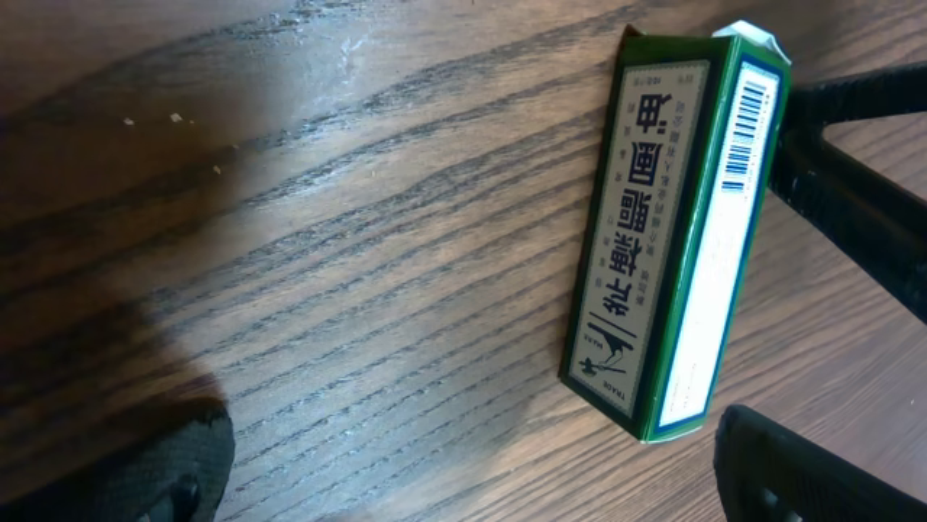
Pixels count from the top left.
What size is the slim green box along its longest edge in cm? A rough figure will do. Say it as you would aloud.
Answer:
nine centimetres
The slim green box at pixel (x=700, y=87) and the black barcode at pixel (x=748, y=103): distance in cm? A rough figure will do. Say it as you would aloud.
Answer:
one centimetre
